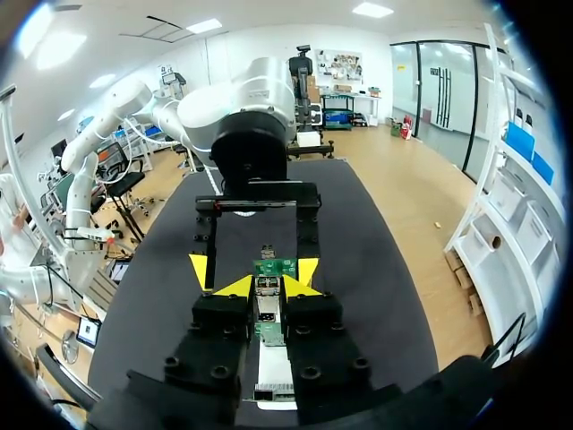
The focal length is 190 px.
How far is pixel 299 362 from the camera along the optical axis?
0.05 metres

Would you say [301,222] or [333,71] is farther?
[333,71]

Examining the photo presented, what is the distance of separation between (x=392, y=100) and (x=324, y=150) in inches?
129.30

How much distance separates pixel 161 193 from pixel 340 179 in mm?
2523

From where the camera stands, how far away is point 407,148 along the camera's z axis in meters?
2.60

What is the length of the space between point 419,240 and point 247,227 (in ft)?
4.77

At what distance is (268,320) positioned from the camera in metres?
0.15

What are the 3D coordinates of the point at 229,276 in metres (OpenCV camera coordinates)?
(-0.092, 0.138, 0.360)

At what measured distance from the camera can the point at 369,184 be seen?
1.87 meters

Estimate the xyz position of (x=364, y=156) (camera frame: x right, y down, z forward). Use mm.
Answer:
(1285, -747, 2413)

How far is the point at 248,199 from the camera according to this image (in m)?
0.20

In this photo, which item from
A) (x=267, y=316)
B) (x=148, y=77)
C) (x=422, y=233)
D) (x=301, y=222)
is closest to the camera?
(x=267, y=316)

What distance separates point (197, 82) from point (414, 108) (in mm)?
4868

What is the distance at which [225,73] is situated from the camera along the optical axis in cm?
313.0

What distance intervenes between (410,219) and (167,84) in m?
4.73

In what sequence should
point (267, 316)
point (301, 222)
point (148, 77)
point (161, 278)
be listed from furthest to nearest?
1. point (148, 77)
2. point (161, 278)
3. point (301, 222)
4. point (267, 316)

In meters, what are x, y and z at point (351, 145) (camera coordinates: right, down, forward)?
(1.234, -1.016, 2.755)

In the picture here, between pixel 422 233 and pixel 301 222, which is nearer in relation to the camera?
pixel 301 222

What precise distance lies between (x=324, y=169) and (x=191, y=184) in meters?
0.51

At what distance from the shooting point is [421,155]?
238.1 cm

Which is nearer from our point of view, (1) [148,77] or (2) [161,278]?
(2) [161,278]

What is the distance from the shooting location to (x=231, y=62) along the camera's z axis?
9.798 ft

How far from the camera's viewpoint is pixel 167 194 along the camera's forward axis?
226.6cm
